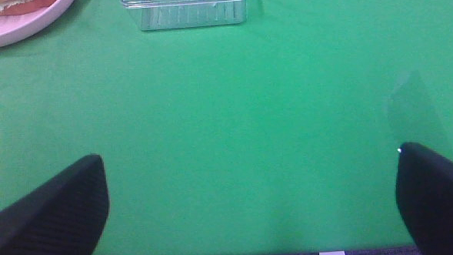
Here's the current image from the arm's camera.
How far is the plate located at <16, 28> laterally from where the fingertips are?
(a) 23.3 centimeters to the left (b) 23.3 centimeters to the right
a
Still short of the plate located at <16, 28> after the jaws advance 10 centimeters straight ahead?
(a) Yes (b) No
a
